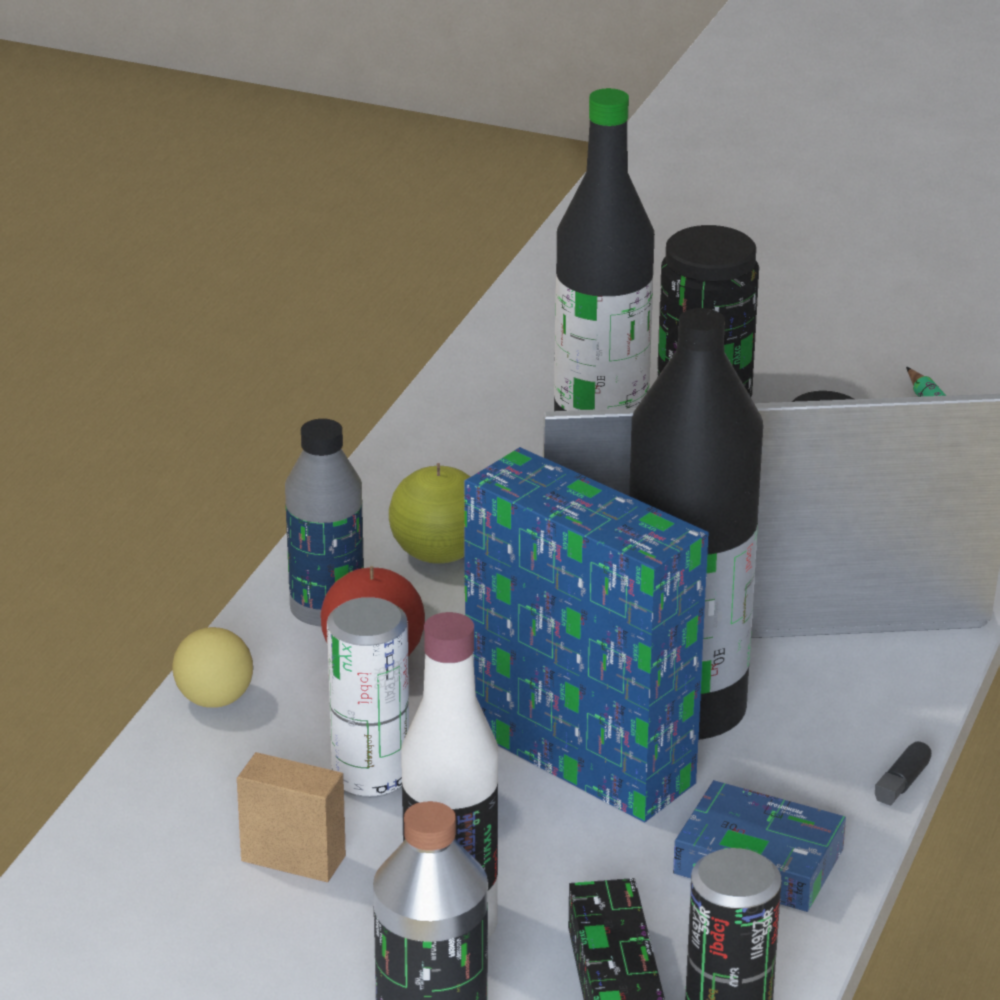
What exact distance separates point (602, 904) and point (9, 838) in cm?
149.6

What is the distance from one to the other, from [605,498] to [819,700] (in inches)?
10.49

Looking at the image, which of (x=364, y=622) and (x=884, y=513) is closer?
(x=364, y=622)

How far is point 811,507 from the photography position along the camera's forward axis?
2154mm

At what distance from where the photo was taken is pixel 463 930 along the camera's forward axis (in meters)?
1.806

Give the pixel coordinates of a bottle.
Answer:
[604,275]

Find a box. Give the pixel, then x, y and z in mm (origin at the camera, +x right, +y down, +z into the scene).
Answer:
(586, 630), at (57, 86, 2008)

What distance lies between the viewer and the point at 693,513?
202.7cm

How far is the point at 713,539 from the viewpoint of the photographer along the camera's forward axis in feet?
6.693

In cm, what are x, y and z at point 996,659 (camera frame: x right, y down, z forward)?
(36.3, 11.6, 223.3)

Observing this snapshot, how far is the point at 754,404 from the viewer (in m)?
2.041

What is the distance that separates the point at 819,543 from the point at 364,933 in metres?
0.456

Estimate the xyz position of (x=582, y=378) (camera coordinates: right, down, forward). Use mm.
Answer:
(65, -95, 2399)

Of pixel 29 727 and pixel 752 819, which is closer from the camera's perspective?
pixel 752 819

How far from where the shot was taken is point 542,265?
2.714 m

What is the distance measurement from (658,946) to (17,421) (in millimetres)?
2233

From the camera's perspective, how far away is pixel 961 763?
11.180ft

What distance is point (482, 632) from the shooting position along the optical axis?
81.93 inches

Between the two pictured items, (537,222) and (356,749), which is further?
(537,222)
